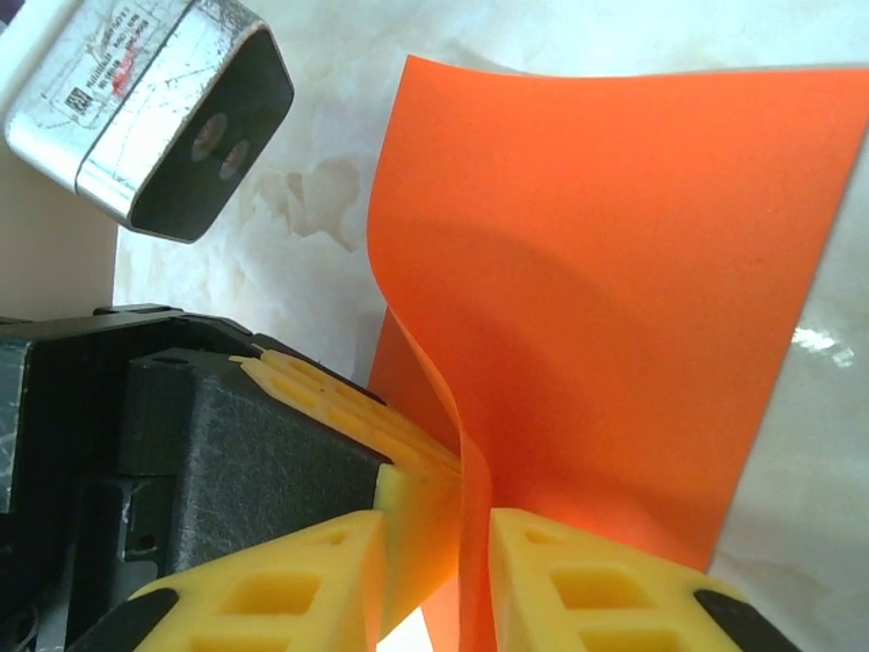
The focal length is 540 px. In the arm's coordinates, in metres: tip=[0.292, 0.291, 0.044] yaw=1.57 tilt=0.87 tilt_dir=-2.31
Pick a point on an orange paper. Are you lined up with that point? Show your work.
Orange paper: at (595, 247)
Spot straight below the gripper: (481, 519)
Error right in the image ≈ 0.017 m
Error up in the image ≈ 0.054 m
Image right, in the arm's axes = (cos(yaw), sin(yaw)) = (cos(1.57), sin(1.57)) = (0.001, 1.000)
Image up, in the arm's axes = (-sin(yaw), cos(yaw)) = (-1.000, 0.001)
Move = error right * image right + error up * image up = 0.017 * (0.001, 1.000) + 0.054 * (-1.000, 0.001) = (-0.054, 0.017) m
Target = tip + move = (0.292, 0.291) + (-0.054, 0.017) = (0.238, 0.308) m
Distance to move = sqrt((-0.054)^2 + 0.017^2) = 0.057 m
Lined up (within 0.02 m)? 0.057 >= 0.02, so no
